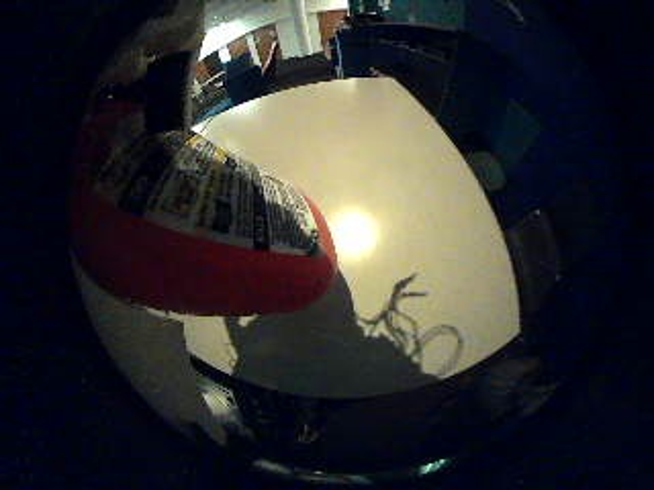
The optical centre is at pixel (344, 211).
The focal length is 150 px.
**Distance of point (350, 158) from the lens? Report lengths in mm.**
268 mm

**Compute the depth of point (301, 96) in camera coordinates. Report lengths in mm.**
447 mm

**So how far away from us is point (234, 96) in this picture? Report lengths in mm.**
1241 mm

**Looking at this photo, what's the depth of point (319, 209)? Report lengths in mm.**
221 mm

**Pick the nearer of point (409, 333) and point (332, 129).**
point (409, 333)

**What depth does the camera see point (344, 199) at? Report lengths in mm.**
226 mm

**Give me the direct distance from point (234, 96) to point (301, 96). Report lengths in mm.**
1606 mm

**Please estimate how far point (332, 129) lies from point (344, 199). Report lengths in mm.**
185 mm

